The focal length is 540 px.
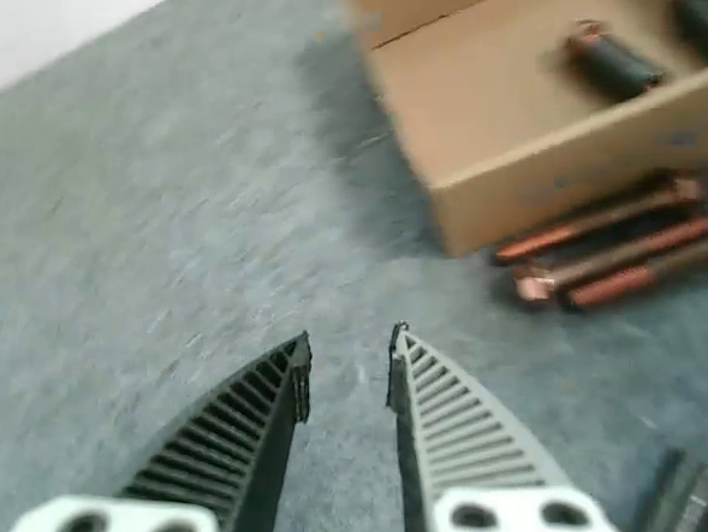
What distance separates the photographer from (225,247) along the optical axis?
10.75 inches

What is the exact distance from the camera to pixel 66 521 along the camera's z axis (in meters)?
0.07

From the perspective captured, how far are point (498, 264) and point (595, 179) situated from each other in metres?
0.05

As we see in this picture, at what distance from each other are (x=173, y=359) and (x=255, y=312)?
44 mm

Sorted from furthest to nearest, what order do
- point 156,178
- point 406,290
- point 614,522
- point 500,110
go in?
point 156,178, point 500,110, point 406,290, point 614,522

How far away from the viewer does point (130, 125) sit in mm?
347

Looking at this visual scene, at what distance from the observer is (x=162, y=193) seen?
1.005 feet

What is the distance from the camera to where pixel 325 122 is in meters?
0.29

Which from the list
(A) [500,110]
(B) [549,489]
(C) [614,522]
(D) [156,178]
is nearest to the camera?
(B) [549,489]

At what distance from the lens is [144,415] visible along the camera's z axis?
9.48 inches

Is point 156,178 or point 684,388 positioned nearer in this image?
point 684,388

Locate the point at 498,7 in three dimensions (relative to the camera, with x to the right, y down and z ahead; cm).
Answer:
(7.7, -13.8, 29.2)

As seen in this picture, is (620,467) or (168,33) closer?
(620,467)

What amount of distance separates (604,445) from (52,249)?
297mm

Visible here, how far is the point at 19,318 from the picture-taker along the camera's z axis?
0.29 m

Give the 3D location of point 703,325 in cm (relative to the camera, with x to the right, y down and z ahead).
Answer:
(12.0, 2.0, 19.0)

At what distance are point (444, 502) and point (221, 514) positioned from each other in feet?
0.11

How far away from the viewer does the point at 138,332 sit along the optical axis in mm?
264

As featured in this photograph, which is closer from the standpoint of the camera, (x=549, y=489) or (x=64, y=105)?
(x=549, y=489)

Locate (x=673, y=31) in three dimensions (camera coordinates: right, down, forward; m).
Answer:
(0.146, -0.107, 0.250)

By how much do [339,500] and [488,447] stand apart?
12.5 cm

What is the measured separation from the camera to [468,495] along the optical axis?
7.8cm

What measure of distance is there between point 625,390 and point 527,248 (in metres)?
0.06
